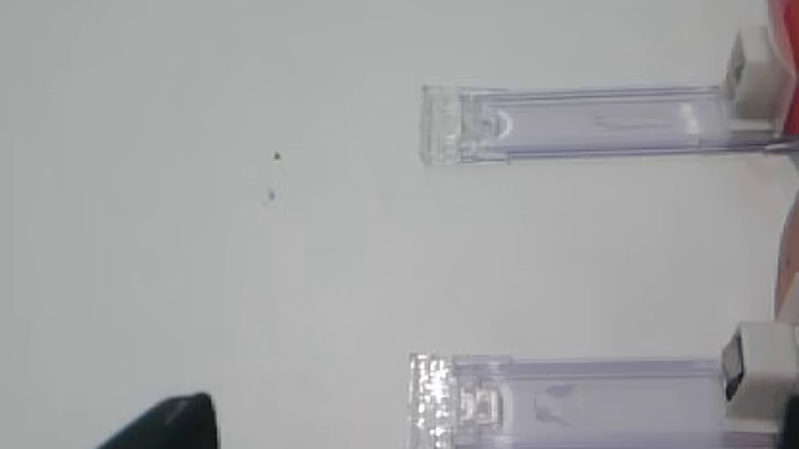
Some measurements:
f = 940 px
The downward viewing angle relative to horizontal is 56 deg.
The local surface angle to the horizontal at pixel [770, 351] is 14 deg.
